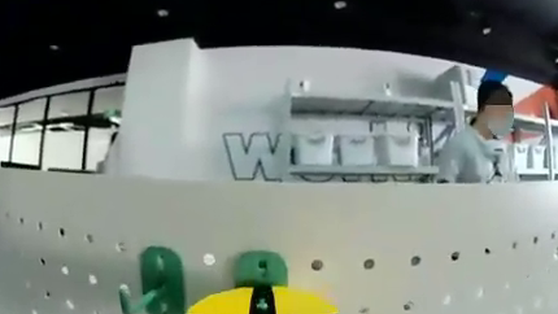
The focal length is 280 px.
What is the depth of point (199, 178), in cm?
268.4
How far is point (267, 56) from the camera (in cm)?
274.8
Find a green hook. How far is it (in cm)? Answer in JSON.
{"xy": [260, 270], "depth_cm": 12.0}
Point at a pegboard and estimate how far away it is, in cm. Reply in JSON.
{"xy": [400, 266], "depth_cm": 11.6}
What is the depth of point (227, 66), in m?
2.779
